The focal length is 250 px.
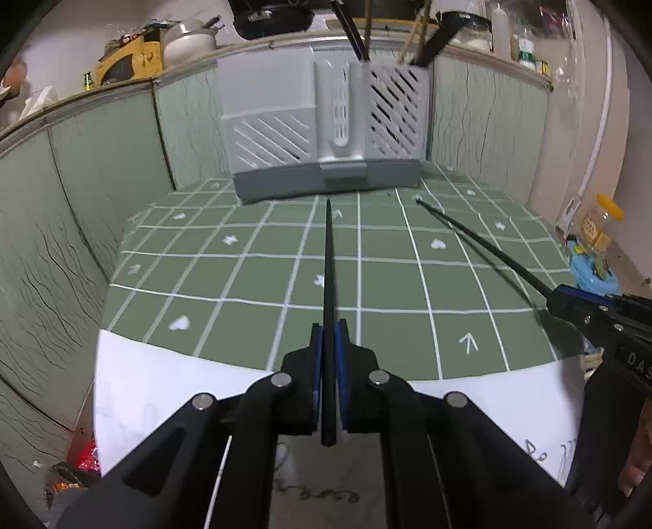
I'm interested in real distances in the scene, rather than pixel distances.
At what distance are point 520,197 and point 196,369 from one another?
99.8cm

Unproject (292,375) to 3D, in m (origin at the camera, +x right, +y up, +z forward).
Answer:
(-0.012, -0.036, 0.081)

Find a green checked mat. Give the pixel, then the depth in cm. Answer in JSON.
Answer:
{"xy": [245, 265], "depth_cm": 19.9}

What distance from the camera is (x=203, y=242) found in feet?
0.748

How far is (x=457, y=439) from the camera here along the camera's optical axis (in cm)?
4.7

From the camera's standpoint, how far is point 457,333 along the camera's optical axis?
0.468ft

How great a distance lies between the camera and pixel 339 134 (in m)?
0.254

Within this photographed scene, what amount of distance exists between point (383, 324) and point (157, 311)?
6.59 inches

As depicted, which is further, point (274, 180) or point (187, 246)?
point (274, 180)

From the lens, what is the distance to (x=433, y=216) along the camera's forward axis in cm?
25.0

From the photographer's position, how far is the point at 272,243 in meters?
0.219

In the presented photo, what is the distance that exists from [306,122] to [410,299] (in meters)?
0.210

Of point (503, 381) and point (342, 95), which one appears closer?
point (503, 381)

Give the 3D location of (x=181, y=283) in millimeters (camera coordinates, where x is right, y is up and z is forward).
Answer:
(-121, -11, 185)

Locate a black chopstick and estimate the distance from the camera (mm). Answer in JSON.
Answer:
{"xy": [328, 261], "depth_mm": 187}

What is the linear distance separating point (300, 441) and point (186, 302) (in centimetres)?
13.0

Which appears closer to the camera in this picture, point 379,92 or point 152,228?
point 379,92

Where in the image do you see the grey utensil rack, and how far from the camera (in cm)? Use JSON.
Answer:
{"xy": [326, 134], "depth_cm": 25.3}

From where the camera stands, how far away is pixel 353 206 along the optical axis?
26.6 centimetres

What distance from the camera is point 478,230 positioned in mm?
231
